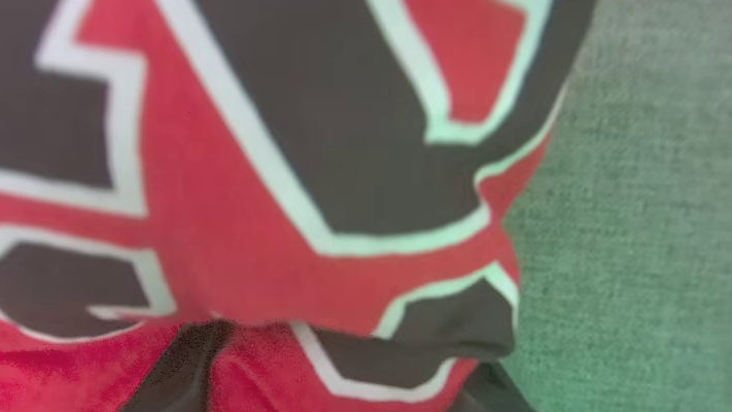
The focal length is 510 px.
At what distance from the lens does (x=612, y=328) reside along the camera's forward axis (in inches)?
3.42

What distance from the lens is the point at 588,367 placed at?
88 millimetres

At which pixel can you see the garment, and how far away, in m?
(177, 63), 0.045 m

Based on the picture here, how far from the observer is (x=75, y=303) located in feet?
0.197

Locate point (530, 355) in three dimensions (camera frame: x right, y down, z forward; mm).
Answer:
(28, 26, 89)

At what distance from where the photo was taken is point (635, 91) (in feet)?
0.271

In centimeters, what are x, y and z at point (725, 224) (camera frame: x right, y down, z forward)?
(5.6, 0.3, 8.4)

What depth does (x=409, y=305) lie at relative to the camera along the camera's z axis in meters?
0.061

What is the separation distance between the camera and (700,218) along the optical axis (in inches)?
3.31

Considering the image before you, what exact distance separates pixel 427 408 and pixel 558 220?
3.6 cm

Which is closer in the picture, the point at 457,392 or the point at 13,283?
the point at 13,283

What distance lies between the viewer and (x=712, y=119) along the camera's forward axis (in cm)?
8.3

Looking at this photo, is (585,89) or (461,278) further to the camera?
(585,89)

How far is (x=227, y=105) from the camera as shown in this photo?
48 millimetres

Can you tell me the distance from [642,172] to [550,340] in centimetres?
3.1

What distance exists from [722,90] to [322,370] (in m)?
0.073
